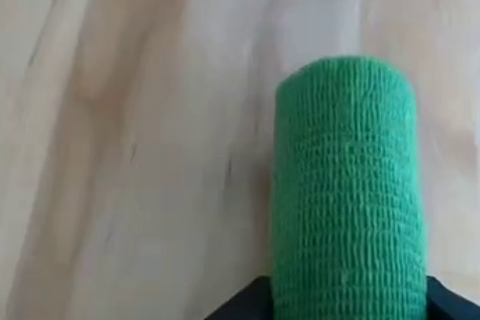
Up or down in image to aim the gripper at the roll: up
